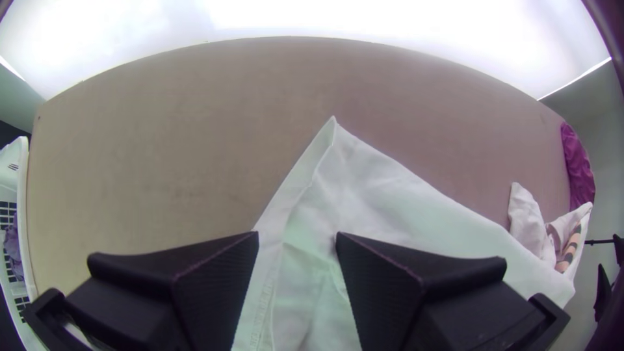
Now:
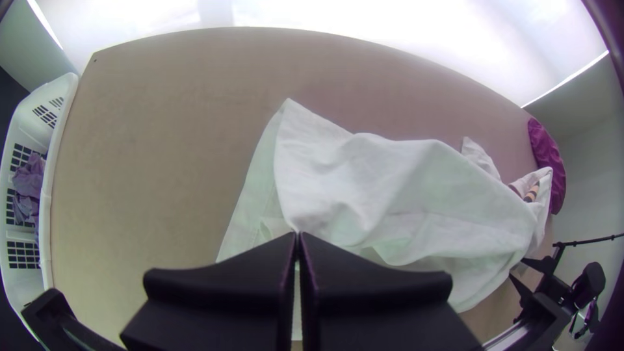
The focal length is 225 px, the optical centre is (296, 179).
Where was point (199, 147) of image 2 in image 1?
hidden
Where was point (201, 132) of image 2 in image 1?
[151, 242]
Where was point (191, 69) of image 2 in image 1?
[125, 134]
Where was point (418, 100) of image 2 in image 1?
[465, 139]
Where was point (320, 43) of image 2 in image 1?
[316, 57]
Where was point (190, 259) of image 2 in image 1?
out of view
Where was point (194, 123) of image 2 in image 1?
[140, 227]
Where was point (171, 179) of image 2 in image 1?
hidden
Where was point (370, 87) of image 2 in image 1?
[401, 131]
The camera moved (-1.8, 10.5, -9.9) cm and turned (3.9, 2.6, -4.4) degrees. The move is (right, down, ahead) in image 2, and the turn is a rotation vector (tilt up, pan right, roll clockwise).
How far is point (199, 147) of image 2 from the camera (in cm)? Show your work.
In image 1: hidden, so can't triangulate
Estimated depth ≈ 23.4 cm
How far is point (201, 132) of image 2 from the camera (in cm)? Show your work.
In image 1: (151, 242)
Lens distortion: too large to triangulate
Estimated depth ≈ 23.8 cm
